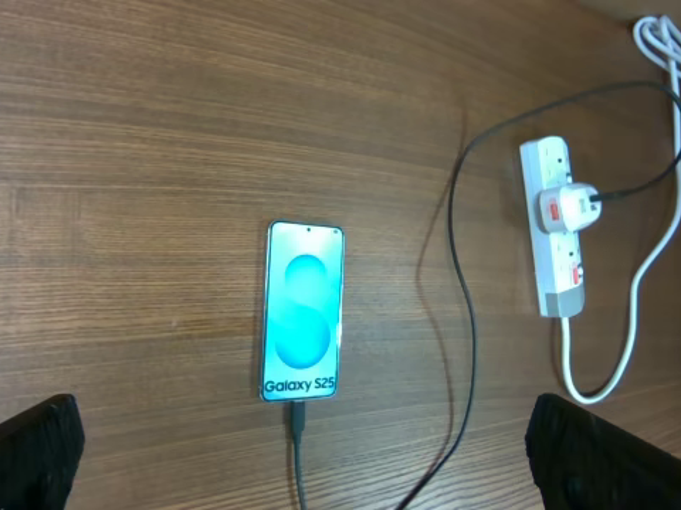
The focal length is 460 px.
What's the fingertip-to-target distance if the target is the phone at (305, 247) (m)? Just the number.
0.291

